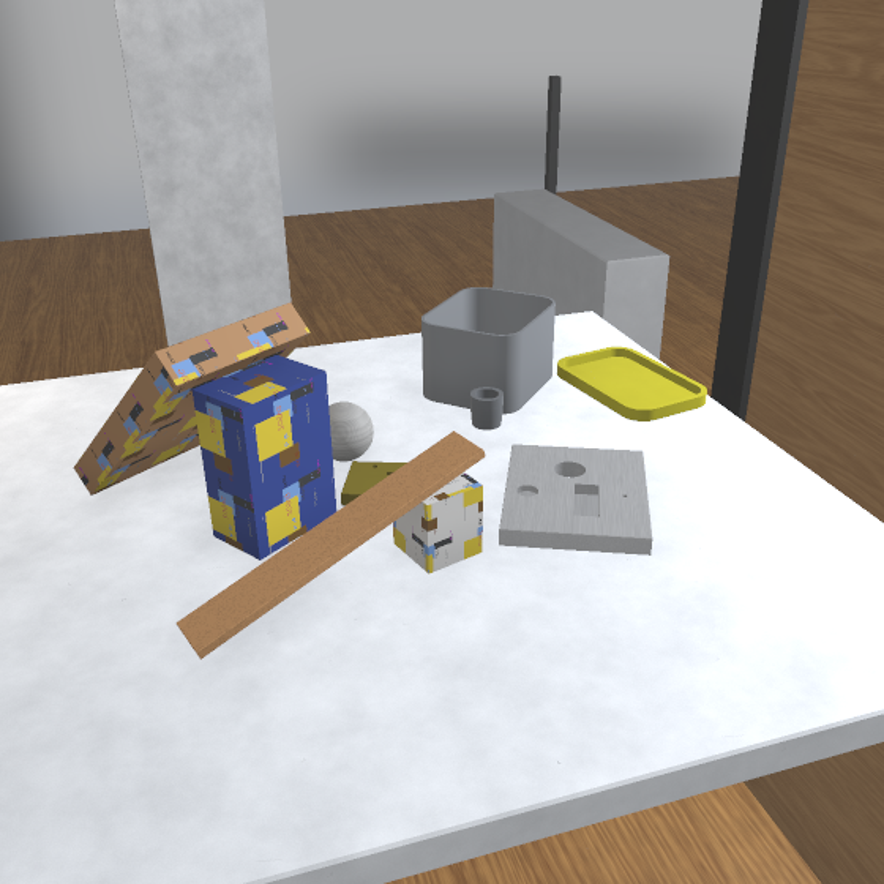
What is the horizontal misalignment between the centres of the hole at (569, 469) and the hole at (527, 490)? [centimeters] 6
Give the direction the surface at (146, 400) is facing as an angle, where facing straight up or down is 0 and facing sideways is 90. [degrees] 90
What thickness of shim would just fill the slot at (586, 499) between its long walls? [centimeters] 2
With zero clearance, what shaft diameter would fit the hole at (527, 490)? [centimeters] 2
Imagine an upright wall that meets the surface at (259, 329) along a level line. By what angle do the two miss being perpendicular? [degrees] 46
